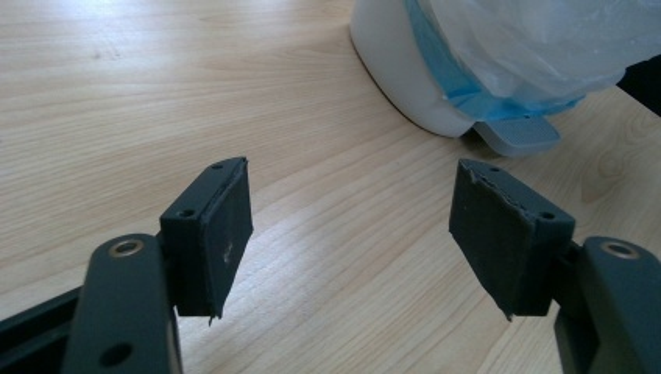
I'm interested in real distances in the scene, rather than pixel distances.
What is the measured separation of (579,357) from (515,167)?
24.3 cm

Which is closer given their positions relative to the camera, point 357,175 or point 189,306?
point 189,306

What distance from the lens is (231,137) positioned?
0.682 ft

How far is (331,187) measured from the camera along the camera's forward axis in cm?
20.9

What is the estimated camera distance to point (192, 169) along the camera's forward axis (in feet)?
0.61

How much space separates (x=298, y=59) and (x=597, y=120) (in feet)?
1.12

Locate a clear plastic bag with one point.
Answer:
(538, 39)

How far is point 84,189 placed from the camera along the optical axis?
16.3cm

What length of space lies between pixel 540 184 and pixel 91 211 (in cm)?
30.7

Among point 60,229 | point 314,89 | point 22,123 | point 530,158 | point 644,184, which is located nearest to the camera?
point 60,229

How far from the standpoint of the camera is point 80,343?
0.05 meters

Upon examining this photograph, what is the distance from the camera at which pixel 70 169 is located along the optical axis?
0.17m

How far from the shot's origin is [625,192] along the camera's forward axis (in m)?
0.31

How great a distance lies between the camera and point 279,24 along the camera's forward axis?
0.30 meters

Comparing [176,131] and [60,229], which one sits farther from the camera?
[176,131]

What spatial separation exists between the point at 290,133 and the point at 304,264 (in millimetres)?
92

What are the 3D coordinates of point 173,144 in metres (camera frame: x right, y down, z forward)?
(-0.090, -0.025, 0.193)

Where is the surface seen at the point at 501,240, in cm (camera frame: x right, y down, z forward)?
(4.2, 1.3, 8.4)
